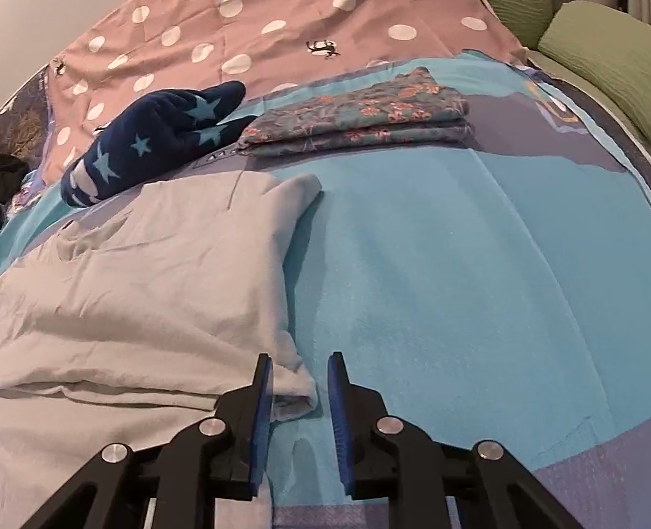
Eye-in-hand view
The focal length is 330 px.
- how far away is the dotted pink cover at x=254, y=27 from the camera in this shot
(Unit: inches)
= 27.9
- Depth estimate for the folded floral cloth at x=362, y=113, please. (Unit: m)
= 0.273
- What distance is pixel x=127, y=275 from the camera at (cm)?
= 22.2
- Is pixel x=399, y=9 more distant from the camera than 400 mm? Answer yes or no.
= yes
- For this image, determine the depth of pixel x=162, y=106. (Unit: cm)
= 32.0
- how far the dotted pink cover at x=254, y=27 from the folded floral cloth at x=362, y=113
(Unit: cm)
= 70.1
